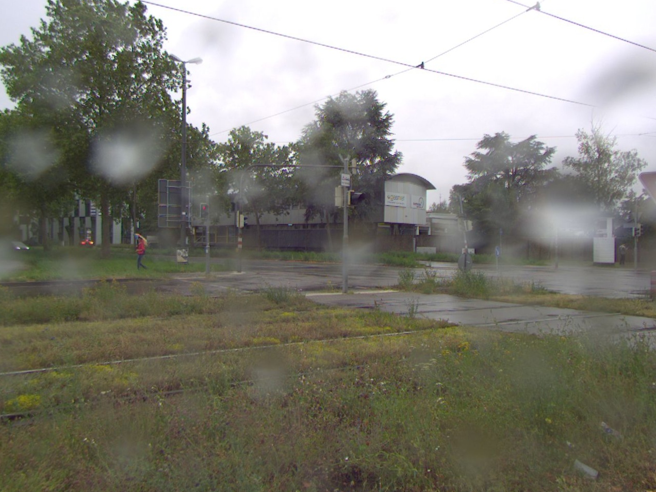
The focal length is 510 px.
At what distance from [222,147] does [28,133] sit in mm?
27054

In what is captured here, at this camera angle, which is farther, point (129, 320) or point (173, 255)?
point (173, 255)

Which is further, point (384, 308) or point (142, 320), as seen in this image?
point (384, 308)

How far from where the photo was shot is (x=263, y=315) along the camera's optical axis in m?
9.16

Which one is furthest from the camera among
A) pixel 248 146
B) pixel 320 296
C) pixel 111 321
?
pixel 248 146

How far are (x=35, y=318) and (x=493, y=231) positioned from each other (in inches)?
1899

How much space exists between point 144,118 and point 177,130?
118 inches

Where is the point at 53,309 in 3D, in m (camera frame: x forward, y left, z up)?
(8.87, 4.99, -1.11)

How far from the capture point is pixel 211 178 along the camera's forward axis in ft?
213

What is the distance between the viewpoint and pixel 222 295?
1117 cm

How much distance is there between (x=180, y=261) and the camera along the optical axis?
27.7 m

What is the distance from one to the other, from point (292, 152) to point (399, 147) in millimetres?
15322

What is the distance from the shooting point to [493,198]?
169ft

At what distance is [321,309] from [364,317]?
4.22 ft

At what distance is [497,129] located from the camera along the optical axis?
80131 millimetres

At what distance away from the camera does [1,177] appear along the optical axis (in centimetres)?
3243

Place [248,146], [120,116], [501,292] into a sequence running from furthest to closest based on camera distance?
[248,146], [120,116], [501,292]

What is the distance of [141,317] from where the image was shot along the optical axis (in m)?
8.57

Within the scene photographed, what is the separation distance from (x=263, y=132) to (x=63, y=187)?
73.8ft

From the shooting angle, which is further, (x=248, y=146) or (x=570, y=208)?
(x=248, y=146)

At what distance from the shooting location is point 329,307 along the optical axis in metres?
10.4

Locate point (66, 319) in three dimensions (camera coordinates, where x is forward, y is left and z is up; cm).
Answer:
(812, 434, -118)

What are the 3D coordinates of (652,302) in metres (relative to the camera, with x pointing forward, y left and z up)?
(13.01, -7.77, -1.29)
